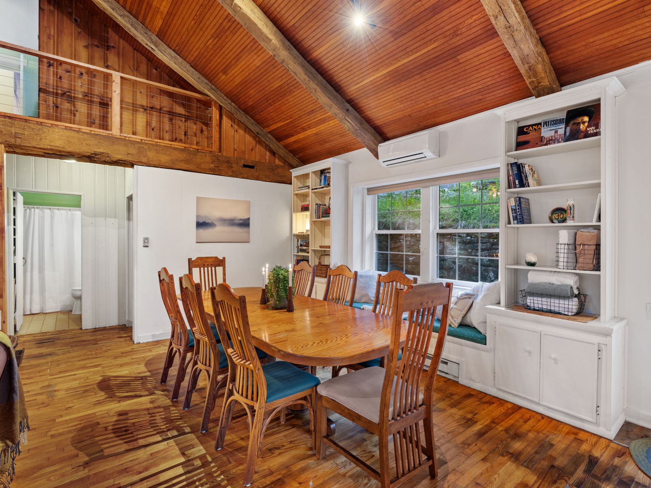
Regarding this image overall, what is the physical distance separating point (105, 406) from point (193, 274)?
7.27ft

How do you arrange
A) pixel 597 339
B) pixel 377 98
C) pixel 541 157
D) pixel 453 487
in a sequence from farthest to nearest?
1. pixel 377 98
2. pixel 541 157
3. pixel 597 339
4. pixel 453 487

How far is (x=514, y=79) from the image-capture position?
290 cm

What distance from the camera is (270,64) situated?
13.7ft

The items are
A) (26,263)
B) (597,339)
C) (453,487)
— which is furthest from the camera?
(26,263)

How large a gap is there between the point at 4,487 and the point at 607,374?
10.6 feet

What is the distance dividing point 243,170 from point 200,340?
3322 mm

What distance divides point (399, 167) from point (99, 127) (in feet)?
13.0

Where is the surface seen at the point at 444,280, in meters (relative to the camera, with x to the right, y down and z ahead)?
(1.35, 0.41, 3.97)

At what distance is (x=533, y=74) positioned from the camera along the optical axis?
261cm

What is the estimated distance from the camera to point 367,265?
16.1ft

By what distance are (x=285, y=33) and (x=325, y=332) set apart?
3.03 m

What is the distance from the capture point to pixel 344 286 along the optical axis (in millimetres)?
3357

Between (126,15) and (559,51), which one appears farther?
(126,15)

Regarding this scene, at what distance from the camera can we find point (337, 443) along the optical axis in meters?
2.15

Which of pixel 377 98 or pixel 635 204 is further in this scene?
pixel 377 98

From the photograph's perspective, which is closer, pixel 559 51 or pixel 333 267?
pixel 559 51

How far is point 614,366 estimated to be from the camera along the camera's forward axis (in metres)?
2.29

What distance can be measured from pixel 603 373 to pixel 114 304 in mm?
5716

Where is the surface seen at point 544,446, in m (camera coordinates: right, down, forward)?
(1.36, 1.25, 2.16)

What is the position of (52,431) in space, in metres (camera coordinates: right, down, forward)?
(-1.79, 1.23, 2.40)

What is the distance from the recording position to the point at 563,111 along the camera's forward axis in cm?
274

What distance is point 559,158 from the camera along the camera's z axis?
281cm
